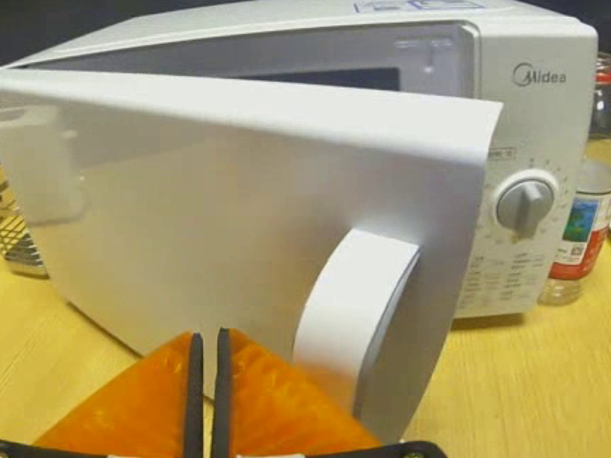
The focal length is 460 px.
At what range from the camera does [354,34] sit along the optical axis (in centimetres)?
21.4

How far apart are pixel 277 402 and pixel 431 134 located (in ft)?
0.271

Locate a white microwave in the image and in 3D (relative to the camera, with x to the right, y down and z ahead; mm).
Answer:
[515,95], at (110, -71, 210)

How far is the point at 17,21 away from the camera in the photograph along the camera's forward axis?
0.566 meters

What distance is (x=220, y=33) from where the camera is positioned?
0.733ft

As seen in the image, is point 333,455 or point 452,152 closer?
point 333,455

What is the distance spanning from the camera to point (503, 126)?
0.222m

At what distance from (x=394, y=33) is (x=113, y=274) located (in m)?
0.211

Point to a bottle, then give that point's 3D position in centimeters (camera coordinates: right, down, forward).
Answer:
(593, 179), at (19.8, -2.7, 27.0)

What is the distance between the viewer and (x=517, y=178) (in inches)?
9.49

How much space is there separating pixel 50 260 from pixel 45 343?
0.088 meters

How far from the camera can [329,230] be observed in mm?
133

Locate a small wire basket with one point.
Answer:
(11, 229)

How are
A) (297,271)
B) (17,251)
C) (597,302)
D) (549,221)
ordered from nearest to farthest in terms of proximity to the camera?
1. (297,271)
2. (549,221)
3. (597,302)
4. (17,251)

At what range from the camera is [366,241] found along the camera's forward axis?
0.408 feet

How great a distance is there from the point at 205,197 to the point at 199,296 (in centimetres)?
6.1

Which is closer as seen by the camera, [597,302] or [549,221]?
[549,221]

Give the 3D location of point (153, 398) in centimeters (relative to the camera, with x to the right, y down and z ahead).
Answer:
(-3.5, 5.0, 10.4)

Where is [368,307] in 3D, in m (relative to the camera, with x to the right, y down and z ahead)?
(0.016, 0.023, 0.114)

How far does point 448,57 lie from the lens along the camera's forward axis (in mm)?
212
